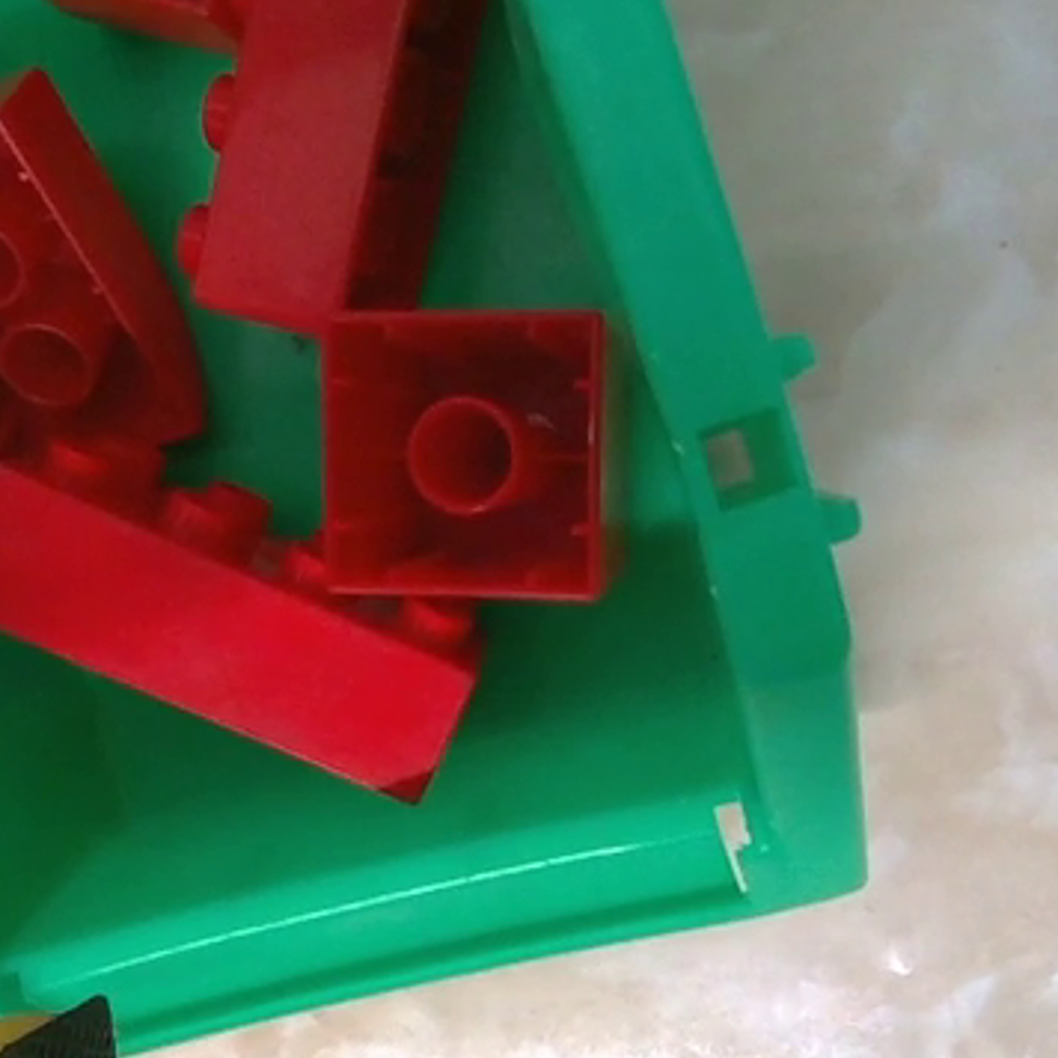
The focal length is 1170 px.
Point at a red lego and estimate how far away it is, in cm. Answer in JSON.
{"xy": [334, 126], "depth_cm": 13.8}
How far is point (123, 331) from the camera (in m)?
0.163
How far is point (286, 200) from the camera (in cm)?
14.0
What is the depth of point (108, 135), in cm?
17.2
